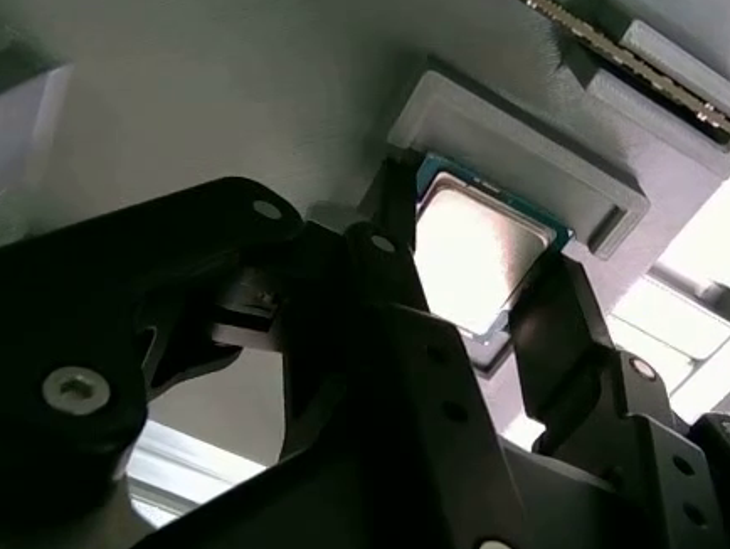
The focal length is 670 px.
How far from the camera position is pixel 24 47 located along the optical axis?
15.2 centimetres

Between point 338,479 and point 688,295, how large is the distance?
0.446 feet

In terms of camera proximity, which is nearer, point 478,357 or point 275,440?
point 478,357

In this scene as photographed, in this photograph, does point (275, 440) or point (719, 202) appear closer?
point (719, 202)

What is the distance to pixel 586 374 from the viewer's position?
12.5 cm

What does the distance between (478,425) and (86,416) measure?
0.144ft

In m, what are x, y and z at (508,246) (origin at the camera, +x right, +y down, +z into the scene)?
(0.033, -0.006, 0.149)

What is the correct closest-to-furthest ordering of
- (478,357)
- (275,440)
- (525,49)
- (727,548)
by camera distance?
(727,548), (525,49), (478,357), (275,440)

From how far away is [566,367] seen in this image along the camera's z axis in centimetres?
13.2

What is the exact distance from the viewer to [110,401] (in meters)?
0.072

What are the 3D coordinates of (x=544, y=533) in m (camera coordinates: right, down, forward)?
(0.021, 0.031, 0.078)

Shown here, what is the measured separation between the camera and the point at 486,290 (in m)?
0.156

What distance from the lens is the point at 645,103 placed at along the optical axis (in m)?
0.119

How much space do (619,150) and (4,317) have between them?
0.409 ft

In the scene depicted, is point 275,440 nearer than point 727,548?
No

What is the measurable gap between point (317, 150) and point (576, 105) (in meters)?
0.059

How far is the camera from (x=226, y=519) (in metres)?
0.067

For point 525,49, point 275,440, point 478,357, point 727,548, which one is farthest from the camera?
point 275,440

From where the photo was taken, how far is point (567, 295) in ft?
0.462

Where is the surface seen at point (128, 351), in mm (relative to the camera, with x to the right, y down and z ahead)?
(-27, 9, 78)

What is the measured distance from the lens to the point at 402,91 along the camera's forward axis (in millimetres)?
145

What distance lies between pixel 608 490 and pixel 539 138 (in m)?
0.077

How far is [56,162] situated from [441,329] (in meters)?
0.115
